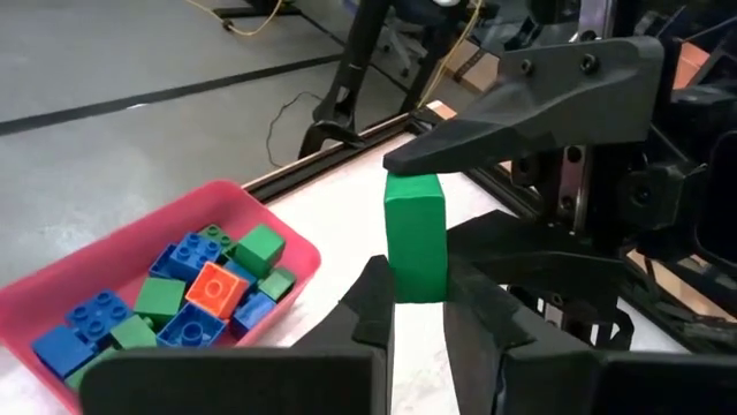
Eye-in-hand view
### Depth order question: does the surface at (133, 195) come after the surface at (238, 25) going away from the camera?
no

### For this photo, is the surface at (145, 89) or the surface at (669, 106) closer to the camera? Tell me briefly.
It's the surface at (669, 106).

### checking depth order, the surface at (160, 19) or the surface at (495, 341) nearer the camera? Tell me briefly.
The surface at (495, 341) is the nearer one.

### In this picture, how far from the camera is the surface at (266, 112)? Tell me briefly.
Estimated at 193 centimeters.

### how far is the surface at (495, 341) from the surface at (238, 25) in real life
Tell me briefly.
roughly 284 centimeters

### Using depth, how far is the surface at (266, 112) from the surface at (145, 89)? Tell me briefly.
~55 centimeters

